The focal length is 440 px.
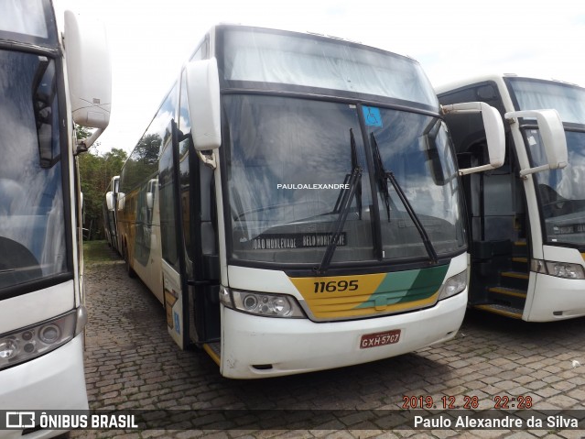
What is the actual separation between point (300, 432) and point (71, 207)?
2.42 m

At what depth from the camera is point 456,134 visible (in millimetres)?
6608

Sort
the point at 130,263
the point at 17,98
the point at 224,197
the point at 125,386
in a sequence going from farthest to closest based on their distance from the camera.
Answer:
the point at 130,263 > the point at 125,386 > the point at 224,197 > the point at 17,98

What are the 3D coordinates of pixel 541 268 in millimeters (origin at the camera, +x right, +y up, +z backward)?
(3002, -585, -5249)

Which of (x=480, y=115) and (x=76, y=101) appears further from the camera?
(x=480, y=115)

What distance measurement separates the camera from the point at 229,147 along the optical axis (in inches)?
142

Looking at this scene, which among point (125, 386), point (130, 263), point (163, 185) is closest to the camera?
point (125, 386)

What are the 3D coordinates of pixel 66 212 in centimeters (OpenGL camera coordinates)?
(-149, 5, -286)

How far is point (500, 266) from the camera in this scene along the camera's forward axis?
6.12 m

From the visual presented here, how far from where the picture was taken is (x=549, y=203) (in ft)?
17.5

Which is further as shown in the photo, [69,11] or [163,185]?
[163,185]

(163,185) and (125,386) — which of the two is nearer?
(125,386)

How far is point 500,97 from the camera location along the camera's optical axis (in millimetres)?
5683

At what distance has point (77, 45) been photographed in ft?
9.45

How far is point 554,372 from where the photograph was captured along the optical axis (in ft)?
15.0

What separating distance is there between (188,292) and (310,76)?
92.6 inches

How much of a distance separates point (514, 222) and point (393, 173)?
3011 millimetres

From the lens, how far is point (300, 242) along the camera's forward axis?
3617mm

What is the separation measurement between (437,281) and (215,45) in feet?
9.62

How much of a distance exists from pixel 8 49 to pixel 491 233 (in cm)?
594

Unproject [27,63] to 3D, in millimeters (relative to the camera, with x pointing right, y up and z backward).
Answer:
(-1700, 1000, -2793)

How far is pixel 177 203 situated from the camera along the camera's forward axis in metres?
4.35

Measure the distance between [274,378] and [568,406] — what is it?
2675 millimetres
